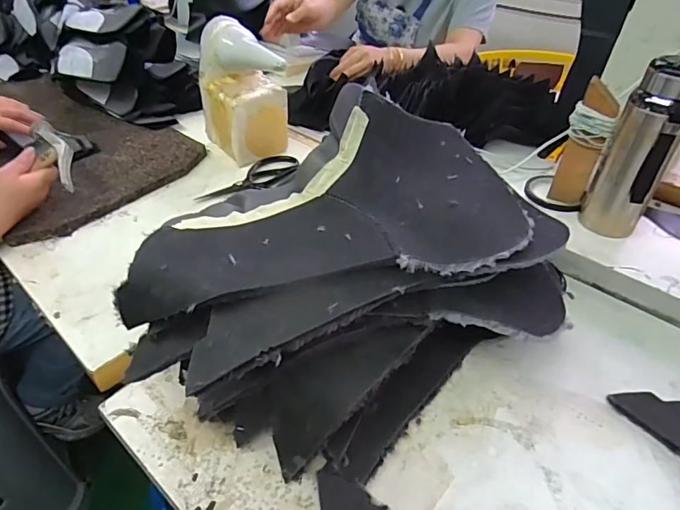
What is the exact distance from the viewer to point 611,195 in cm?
63.9

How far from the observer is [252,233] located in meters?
0.443

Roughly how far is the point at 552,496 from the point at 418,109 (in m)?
0.649

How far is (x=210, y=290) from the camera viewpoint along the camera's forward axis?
0.397 m

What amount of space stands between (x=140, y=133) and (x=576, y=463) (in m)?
0.827

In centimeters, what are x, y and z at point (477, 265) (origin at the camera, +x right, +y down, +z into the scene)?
(12.5, 1.0, 43.1)

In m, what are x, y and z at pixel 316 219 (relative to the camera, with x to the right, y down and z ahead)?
(-0.024, -0.034, 0.452)

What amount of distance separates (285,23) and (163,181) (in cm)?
43.9

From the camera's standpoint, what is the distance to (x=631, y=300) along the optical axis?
608 millimetres

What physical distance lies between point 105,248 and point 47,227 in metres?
0.092

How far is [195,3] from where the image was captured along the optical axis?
1.253 meters

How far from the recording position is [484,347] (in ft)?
1.805

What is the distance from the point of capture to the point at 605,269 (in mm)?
614

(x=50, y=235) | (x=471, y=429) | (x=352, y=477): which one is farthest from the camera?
(x=50, y=235)

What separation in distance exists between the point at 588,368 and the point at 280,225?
0.380 m

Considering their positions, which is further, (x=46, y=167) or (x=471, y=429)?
(x=46, y=167)

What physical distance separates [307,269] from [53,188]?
0.493 m

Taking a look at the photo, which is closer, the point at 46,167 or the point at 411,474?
the point at 411,474

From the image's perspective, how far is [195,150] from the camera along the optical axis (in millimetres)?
804

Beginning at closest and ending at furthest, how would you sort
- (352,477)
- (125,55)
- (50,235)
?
1. (352,477)
2. (50,235)
3. (125,55)

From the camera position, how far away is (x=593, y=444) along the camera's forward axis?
0.474 metres

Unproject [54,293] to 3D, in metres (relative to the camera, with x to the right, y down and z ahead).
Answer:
(-0.357, 0.048, 0.564)

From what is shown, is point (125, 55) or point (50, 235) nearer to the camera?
point (50, 235)
